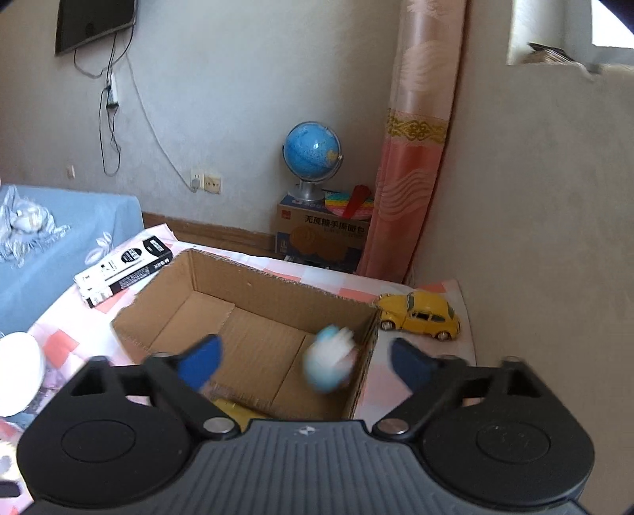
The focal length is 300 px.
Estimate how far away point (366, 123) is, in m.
0.997
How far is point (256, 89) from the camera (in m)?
0.997
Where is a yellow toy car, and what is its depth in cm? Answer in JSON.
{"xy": [421, 311], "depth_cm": 33.1}
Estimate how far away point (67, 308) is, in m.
0.318
